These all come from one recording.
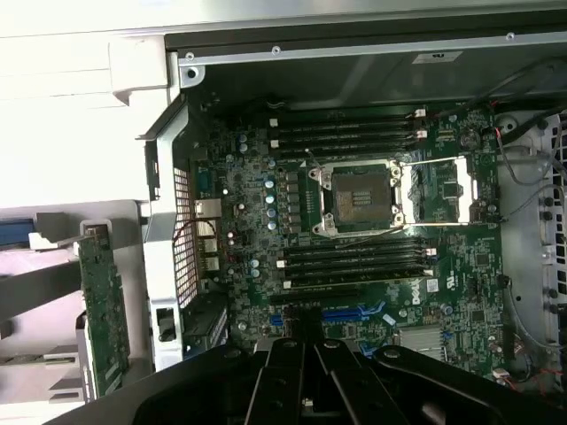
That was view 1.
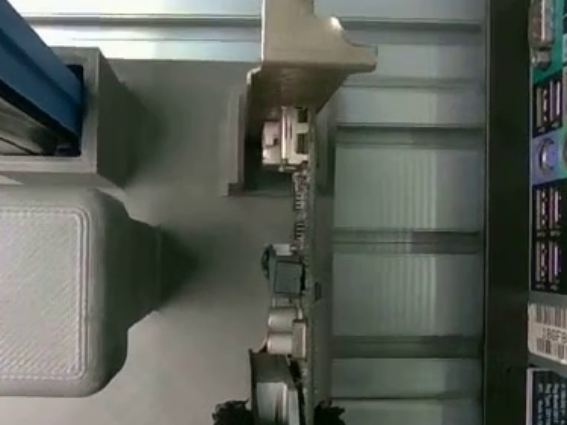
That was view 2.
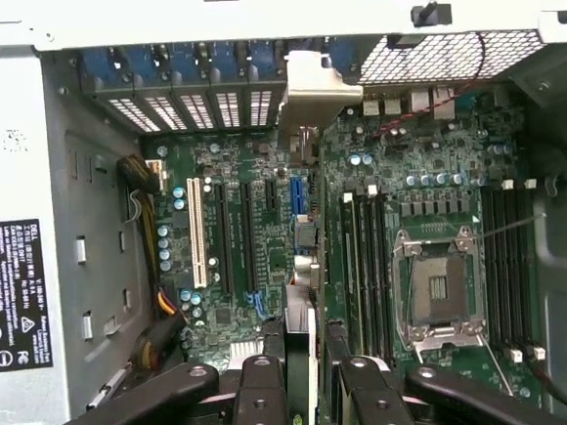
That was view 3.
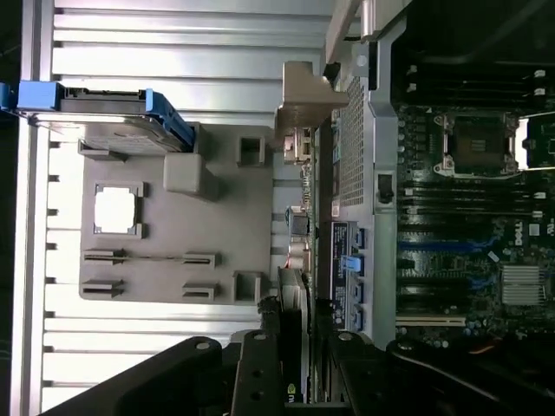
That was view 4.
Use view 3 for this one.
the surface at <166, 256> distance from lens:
30.1cm.
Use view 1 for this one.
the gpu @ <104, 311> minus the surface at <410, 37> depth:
10.9cm.
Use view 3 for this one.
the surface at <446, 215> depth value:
32.9cm.
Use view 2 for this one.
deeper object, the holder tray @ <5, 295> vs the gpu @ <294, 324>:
The gpu.
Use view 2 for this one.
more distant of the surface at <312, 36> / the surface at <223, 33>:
The surface at <223, 33>.
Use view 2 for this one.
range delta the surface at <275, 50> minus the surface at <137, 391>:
-8.6cm.
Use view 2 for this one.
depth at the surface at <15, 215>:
7.5cm.
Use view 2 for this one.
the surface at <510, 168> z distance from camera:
21.5cm.
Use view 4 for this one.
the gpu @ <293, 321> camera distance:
13.7cm.
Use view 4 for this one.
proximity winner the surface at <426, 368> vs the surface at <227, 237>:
The surface at <426, 368>.
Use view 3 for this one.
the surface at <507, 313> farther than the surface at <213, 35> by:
16.5cm.
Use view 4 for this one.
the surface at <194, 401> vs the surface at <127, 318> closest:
The surface at <194, 401>.
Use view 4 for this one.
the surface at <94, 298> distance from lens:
37.5cm.
